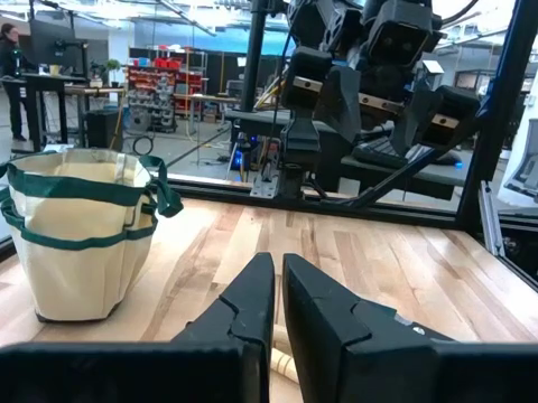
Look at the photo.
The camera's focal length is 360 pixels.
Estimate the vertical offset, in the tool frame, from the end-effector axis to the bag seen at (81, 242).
Down 9.0 centimeters.
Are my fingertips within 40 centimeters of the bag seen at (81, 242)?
Yep.
